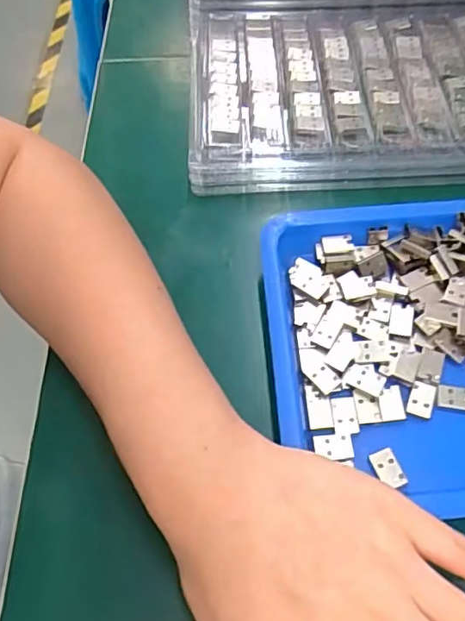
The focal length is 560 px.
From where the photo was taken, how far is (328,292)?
30.8 centimetres

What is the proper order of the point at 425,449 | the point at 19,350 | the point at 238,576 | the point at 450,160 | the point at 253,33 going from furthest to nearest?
the point at 19,350 > the point at 253,33 > the point at 450,160 > the point at 425,449 > the point at 238,576

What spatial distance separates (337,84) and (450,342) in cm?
20.2

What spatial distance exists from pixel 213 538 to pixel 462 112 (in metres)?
0.311

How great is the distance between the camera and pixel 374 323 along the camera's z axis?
30.1 cm

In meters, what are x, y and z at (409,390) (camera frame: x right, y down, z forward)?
(0.090, 0.040, 0.282)

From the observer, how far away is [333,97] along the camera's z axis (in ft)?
1.217

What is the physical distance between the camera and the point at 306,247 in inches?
12.89

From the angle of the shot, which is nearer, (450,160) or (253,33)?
(450,160)

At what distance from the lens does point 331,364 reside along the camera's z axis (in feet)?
0.945

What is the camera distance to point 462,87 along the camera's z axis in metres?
0.373

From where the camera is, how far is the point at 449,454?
266 millimetres

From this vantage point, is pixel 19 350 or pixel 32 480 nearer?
pixel 32 480

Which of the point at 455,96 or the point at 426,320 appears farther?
the point at 455,96

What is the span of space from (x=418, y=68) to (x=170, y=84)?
20.3cm

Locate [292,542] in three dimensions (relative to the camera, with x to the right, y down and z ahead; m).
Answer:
(0.022, 0.084, 0.208)

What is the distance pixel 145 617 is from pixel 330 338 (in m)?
0.151

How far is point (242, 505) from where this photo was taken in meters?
0.214

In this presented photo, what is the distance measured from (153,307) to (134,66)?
0.947 ft

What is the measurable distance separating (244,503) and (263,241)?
0.152m

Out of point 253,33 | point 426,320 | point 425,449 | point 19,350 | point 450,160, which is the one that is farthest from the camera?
point 19,350

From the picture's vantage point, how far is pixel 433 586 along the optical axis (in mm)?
205

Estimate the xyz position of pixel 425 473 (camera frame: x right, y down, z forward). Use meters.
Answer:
(0.091, 0.076, 0.262)
